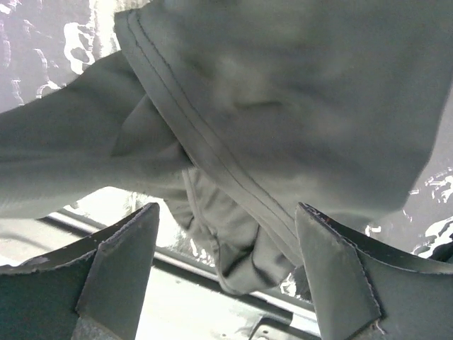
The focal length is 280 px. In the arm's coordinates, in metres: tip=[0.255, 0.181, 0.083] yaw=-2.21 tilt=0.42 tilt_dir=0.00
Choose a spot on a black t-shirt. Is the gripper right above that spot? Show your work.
Black t-shirt: pixel (283, 106)
Going straight down, the gripper lands at: (244, 167)
Offset right in the picture: about 0.020 m
Offset up in the picture: about 0.036 m
Picture right, in the arm's axes = (cos(yaw), sin(yaw)) = (cos(-2.21), sin(-2.21)) = (-0.597, -0.803)
Picture up, in the arm's axes = (-sin(yaw), cos(yaw)) = (0.803, -0.597)
Move = offset right * picture right + offset up * picture up = 0.020 * (-0.597, -0.803) + 0.036 * (0.803, -0.597) = (0.017, -0.038) m
New position = tip + move = (0.255, 0.181) + (0.017, -0.038) = (0.272, 0.143) m
Distance to move = sqrt(0.017^2 + (-0.038)^2) = 0.042 m
Lined up (within 0.02 m)? 0.042 >= 0.02, so no
